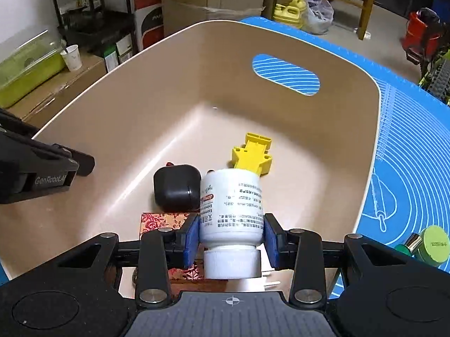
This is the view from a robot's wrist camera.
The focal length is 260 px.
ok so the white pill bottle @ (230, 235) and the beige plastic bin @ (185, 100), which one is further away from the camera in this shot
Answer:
the beige plastic bin
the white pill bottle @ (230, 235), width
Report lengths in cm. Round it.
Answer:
~3 cm
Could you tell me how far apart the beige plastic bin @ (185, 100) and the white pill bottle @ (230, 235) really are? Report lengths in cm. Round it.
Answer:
~22 cm
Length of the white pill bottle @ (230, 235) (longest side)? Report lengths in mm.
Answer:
~53 mm
